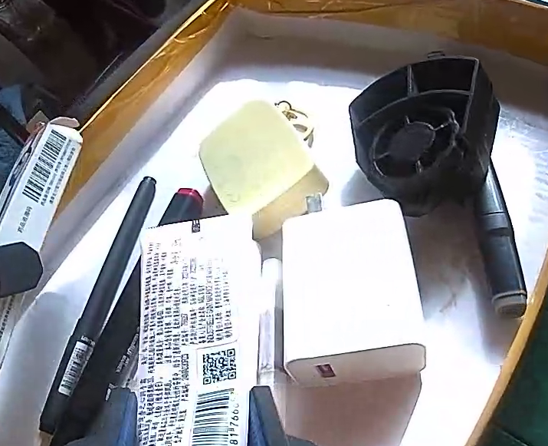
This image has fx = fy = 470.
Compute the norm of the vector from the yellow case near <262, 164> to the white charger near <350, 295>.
7.7 centimetres.
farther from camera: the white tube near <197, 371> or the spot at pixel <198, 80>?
The spot at pixel <198, 80>.
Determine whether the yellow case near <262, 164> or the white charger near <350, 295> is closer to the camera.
The white charger.
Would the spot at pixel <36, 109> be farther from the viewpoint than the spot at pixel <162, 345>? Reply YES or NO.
YES.
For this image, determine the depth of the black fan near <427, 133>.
17.0 centimetres.
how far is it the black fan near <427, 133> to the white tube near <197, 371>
11.9 centimetres.
